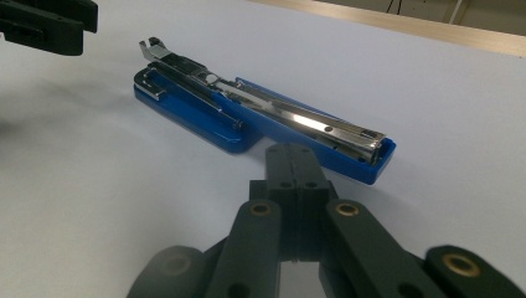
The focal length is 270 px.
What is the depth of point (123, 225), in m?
0.15
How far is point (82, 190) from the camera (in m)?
0.17
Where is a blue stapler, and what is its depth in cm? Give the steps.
Position in the image: (231, 111)
Edges: (244, 150), (269, 91)
Apparent span = √((269 − 244)² + (150 − 91)²) = 64 px
Real span ≈ 4.2 cm
Distance from the camera = focal length × real span / apparent span = 270 × 4.2 / 64 = 17.7 cm
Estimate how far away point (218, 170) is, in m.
0.17
